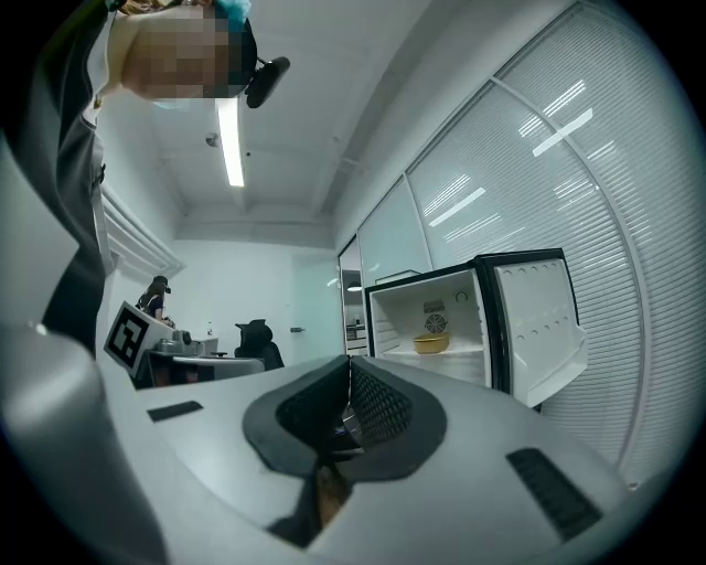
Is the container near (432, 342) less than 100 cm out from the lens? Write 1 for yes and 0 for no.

1

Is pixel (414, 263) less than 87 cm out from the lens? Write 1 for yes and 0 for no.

0

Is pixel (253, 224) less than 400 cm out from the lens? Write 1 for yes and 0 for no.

1

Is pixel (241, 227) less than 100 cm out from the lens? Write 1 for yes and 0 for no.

0

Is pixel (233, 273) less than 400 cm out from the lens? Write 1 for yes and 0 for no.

1

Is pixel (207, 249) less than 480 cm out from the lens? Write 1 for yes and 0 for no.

1

